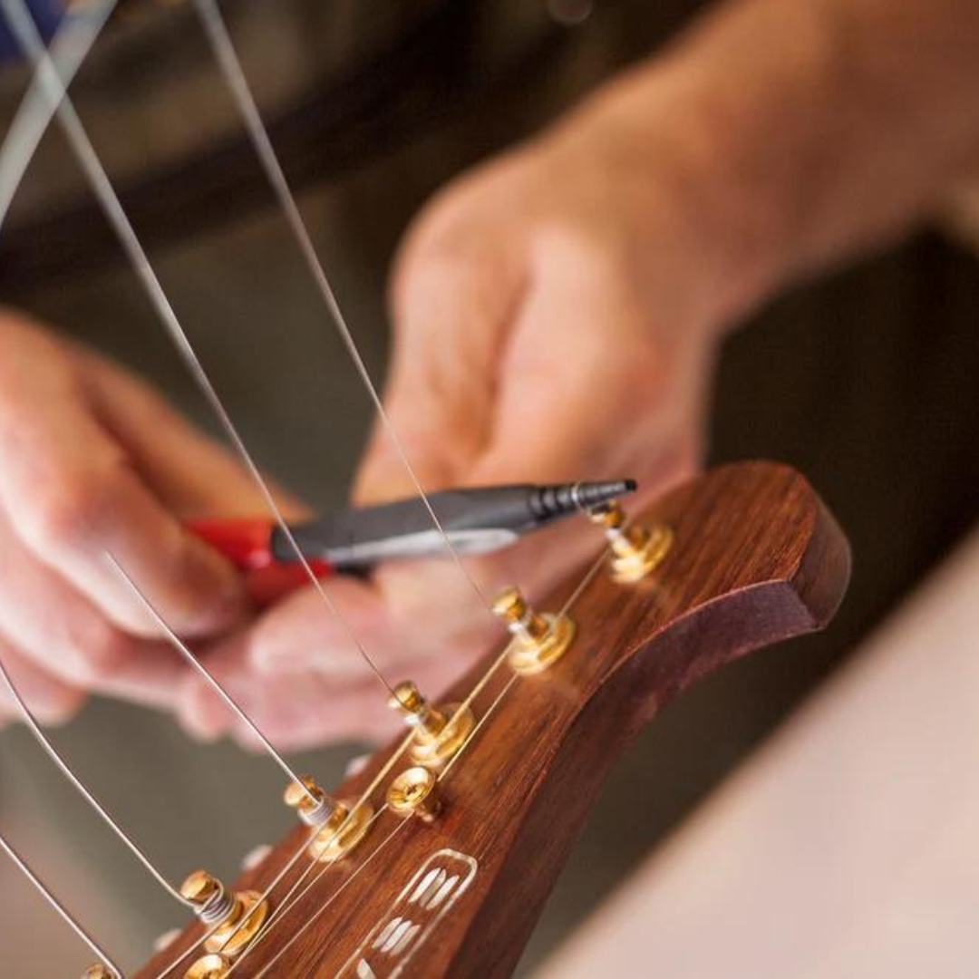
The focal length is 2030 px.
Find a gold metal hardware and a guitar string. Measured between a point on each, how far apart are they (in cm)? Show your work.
Gold metal hardware: pixel (533, 633), depth ≈ 38.5 cm
Guitar string: pixel (448, 768), depth ≈ 37.1 cm
Offset in the image plane ≈ 2.9 cm
Depth offset = 38.5 - 37.1 = 1.4 cm
Total distance = √(offset in the image plane² + depth offset²) = √(2.9² + 1.4²) = 3.2 cm
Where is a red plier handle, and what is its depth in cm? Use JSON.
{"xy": [256, 557], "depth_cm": 44.8}
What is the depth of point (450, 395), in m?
0.51
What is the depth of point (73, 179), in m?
0.66
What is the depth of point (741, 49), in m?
0.67
